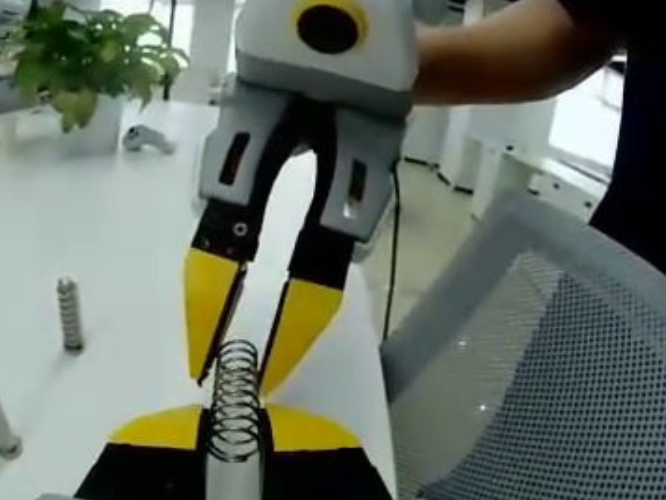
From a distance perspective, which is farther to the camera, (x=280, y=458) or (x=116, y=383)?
(x=116, y=383)

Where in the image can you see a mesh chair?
(586, 396)

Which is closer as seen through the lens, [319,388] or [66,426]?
[66,426]

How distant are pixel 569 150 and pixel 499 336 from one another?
14.665ft

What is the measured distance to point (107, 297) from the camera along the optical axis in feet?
0.959

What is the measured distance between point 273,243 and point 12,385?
32.8 centimetres

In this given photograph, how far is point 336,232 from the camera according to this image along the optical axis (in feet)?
0.502

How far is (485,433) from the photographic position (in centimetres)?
22.1

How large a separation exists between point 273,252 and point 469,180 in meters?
4.651

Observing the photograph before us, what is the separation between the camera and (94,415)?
18.7 cm

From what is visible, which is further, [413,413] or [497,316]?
[413,413]

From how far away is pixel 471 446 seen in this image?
22.4 cm

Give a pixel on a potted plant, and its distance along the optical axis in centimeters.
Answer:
(94,60), 56.4 centimeters

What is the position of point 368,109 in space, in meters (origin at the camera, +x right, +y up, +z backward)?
(0.018, 0.063, -0.171)

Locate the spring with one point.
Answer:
(235, 396)

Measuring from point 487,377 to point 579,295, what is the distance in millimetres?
84

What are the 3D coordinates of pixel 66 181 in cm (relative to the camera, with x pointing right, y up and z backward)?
(-41.5, 10.5, -51.1)

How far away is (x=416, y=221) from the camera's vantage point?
3.437 m

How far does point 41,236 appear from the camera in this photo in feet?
1.144

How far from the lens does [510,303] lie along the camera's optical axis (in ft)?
0.847
